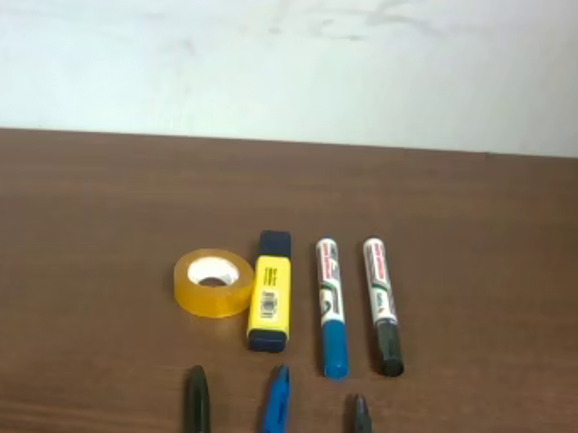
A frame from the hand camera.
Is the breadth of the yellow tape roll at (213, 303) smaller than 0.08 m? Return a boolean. True
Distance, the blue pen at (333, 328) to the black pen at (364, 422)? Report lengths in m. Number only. 0.067
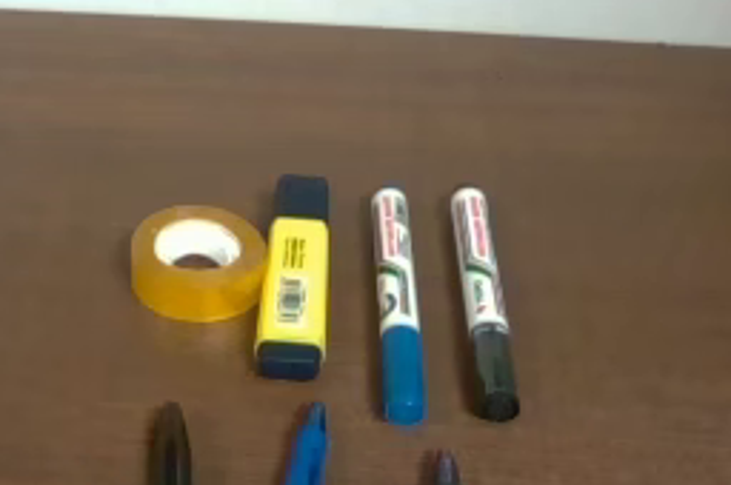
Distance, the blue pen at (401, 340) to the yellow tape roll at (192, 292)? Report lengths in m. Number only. 0.083
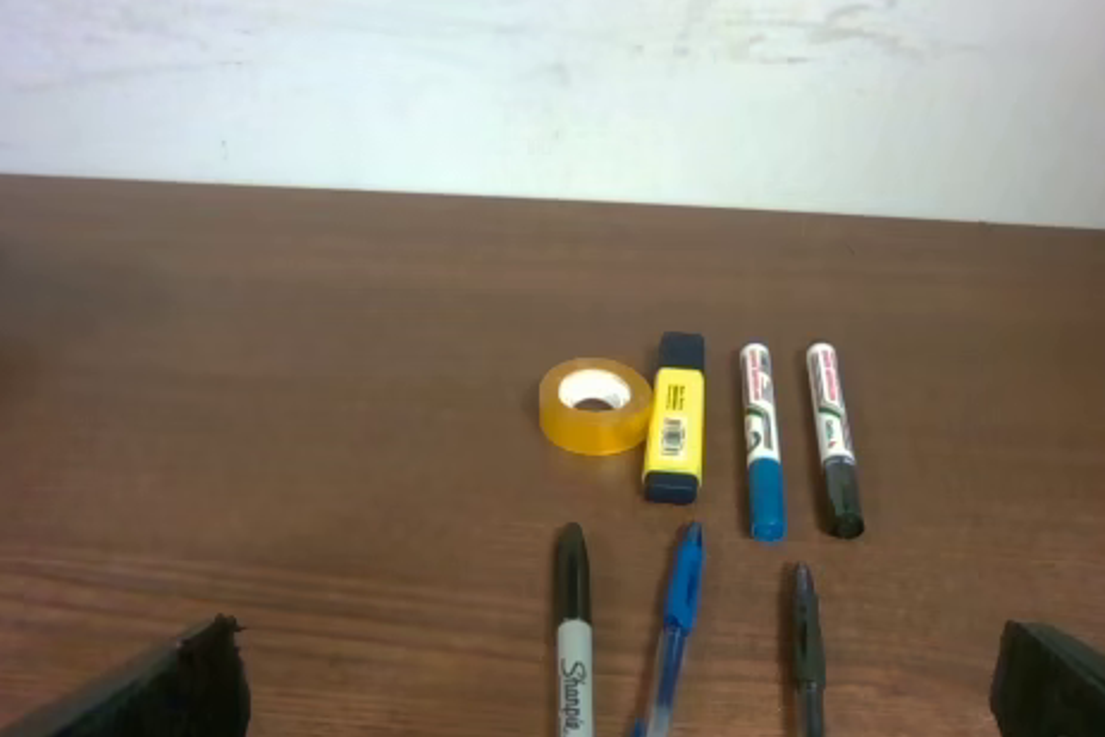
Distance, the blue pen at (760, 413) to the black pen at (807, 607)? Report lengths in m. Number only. 0.109
